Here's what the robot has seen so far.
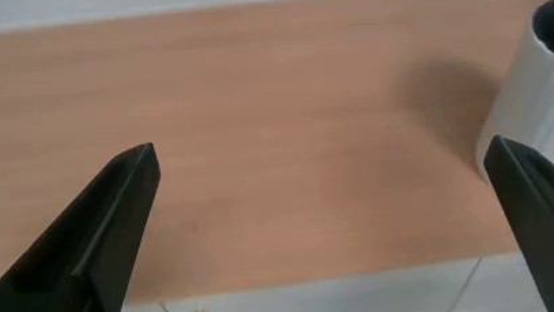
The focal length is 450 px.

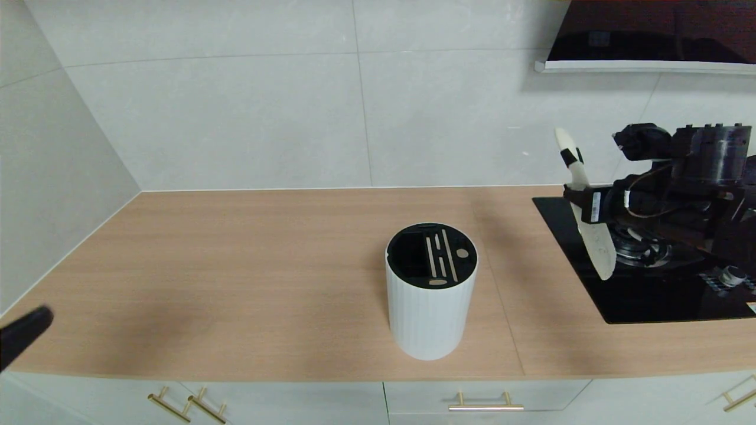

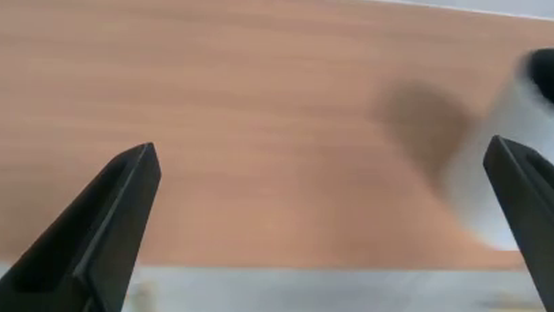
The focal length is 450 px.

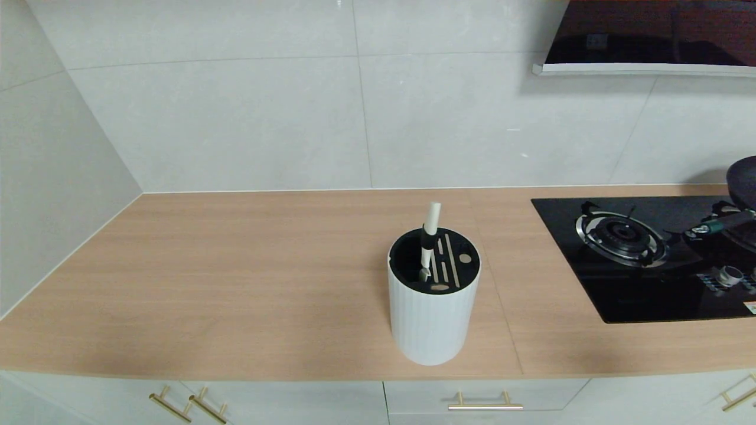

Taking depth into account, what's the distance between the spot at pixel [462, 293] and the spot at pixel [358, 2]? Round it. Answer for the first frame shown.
56 cm.
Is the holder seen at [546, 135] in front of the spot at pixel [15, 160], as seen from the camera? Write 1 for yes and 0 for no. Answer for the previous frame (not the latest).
1
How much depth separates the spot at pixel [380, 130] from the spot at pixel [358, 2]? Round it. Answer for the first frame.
23 cm.
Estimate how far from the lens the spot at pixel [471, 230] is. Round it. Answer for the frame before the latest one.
55 cm.
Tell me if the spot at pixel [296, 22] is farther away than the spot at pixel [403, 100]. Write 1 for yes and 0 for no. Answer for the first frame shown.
1
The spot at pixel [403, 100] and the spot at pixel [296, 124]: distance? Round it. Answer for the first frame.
17 cm.
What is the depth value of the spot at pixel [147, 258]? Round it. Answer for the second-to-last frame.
46 cm.
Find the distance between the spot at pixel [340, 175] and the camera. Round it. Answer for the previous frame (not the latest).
58 cm.
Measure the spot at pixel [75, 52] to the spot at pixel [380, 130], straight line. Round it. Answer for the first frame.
54 cm.
